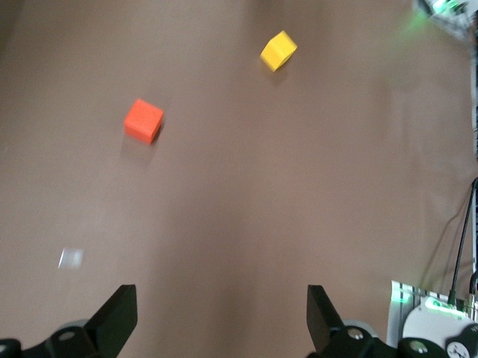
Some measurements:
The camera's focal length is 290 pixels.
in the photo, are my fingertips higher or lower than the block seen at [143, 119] Lower.
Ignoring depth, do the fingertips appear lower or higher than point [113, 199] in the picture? Lower.
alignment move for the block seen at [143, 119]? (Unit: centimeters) Left: 15.4 cm / up: 13.9 cm.
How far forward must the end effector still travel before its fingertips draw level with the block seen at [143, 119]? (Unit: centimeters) Roughly 33.3 cm.
